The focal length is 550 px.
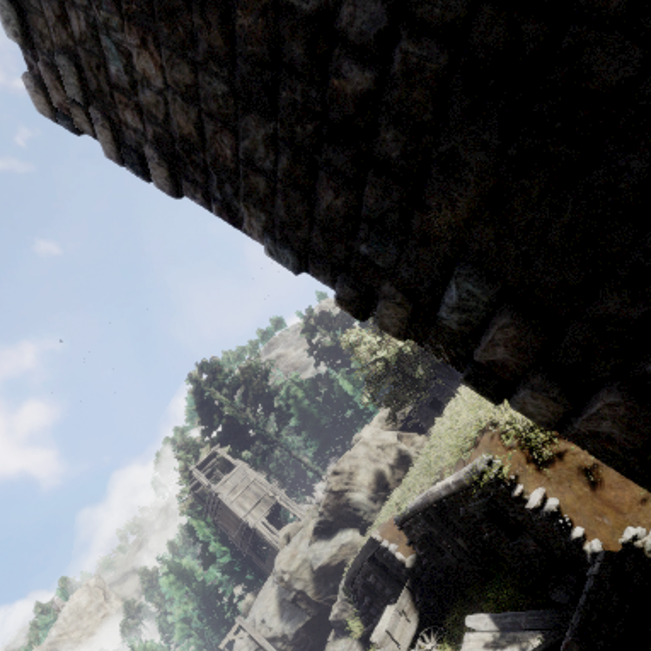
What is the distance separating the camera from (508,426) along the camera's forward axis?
36.0 feet

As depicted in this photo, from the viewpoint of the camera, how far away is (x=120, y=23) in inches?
170

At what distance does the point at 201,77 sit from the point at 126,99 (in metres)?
1.29

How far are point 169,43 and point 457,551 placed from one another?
15168 millimetres

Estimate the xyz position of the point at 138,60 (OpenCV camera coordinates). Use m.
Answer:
(-1.64, -2.32, 4.50)

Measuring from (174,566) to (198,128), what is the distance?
5975 centimetres

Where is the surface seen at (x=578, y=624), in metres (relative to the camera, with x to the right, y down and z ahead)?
(3.84, 4.53, 9.02)

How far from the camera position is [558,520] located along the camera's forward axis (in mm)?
10113

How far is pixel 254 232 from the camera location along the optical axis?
5.23 metres

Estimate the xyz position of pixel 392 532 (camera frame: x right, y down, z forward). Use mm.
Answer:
(2299, 7178, 20007)

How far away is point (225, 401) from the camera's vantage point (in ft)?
149

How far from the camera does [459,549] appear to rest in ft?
51.7

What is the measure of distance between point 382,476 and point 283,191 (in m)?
27.1

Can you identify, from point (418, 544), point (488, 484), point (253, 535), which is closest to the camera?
point (488, 484)

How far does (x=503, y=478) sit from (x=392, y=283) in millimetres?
6911

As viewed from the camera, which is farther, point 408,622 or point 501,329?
point 408,622

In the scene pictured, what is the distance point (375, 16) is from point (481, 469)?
9304mm

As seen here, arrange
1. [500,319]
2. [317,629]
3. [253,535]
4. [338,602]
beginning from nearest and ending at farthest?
[500,319] < [338,602] < [317,629] < [253,535]

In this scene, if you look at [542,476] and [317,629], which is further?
[317,629]

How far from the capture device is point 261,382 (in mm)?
46655

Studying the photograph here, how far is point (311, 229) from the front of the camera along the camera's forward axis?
4.65 meters

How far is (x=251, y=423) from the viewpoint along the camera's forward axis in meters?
44.1

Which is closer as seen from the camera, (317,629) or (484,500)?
(484,500)
